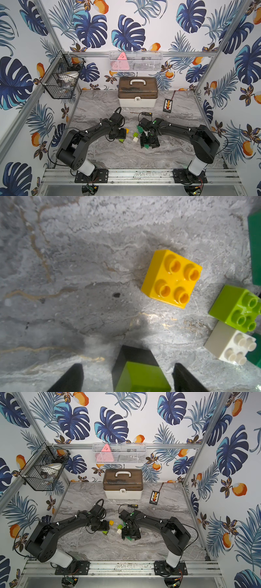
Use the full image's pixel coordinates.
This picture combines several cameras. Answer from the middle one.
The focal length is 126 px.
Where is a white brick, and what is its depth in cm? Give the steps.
Position in the image: (228, 346)
Opposite edges: (222, 361), (238, 330)
Size in the image = √((238 - 222)² + (361 - 330)²) = 35 px
True size ≈ 3.2 cm
Distance from the camera = focal length · true size / size in the image = 126 · 3.2 / 35 = 11.5 cm
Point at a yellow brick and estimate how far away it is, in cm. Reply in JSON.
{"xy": [171, 278], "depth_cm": 8.7}
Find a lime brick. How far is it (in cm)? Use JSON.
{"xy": [140, 389], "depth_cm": 7.3}
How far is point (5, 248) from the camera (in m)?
0.08
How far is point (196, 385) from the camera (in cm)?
7.1
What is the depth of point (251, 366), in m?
0.17
